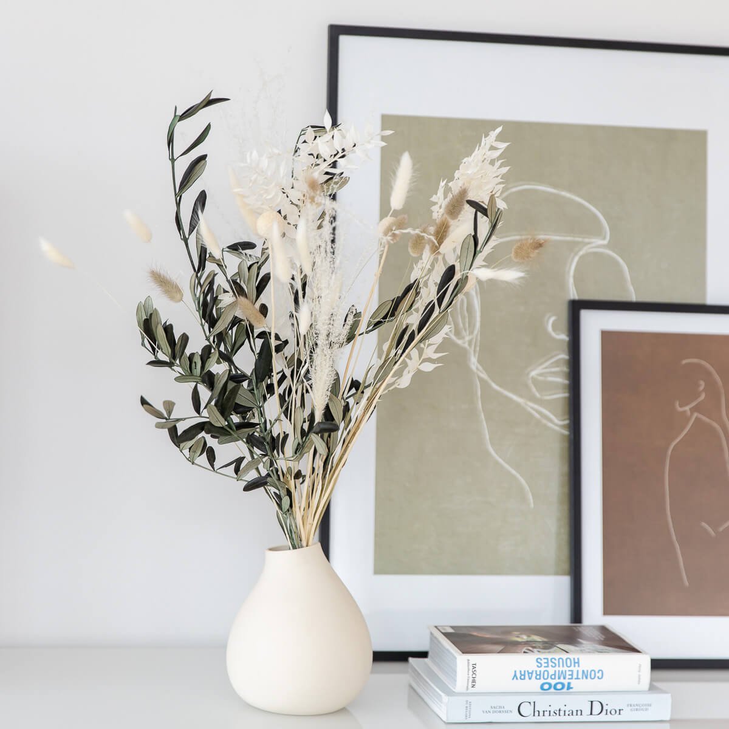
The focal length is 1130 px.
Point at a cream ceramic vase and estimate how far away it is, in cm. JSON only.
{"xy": [298, 637], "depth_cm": 109.7}
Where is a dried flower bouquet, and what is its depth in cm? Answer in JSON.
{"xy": [306, 313], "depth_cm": 105.5}
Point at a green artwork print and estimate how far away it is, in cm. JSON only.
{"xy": [517, 367], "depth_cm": 132.8}
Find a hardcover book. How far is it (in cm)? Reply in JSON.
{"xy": [536, 702], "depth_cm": 110.6}
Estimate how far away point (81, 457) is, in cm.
129.6
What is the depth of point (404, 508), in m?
1.30
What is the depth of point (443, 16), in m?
1.34
